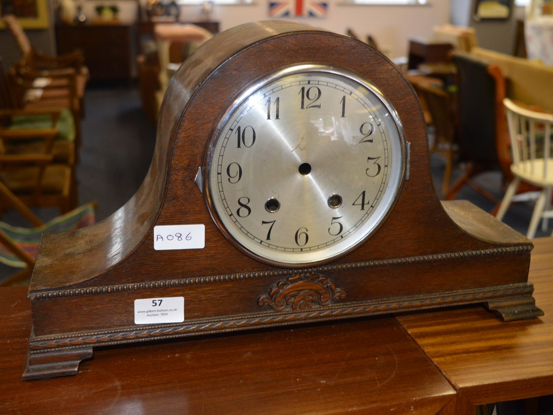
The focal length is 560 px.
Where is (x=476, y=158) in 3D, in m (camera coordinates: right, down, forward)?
(1.34, -0.33, 3.80)

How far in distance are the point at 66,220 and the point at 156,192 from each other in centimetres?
158

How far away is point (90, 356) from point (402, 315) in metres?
0.56

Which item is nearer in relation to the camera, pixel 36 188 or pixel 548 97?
pixel 36 188

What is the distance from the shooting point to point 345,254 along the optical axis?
3.15 feet

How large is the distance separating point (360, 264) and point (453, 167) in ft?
13.8

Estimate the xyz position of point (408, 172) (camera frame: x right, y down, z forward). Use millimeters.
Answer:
(219, -59, 939)

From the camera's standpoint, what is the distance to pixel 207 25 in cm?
840

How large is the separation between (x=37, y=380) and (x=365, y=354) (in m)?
0.53

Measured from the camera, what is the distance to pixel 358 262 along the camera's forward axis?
97 centimetres

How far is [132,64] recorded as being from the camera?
8.81 metres

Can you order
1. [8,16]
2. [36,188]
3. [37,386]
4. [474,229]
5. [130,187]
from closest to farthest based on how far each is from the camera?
[37,386]
[474,229]
[36,188]
[130,187]
[8,16]

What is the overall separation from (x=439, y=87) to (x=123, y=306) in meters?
4.68

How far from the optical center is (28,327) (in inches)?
39.0

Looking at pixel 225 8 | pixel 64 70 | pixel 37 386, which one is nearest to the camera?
pixel 37 386

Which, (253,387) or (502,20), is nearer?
(253,387)

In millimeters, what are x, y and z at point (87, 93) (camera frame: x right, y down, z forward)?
(-2773, -1674, 8184)

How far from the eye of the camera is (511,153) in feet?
11.8

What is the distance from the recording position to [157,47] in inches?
239

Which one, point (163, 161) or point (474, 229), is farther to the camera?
point (474, 229)

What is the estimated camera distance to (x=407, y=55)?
28.8ft

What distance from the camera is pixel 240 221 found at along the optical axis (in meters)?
0.89

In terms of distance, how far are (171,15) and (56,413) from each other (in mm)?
8351
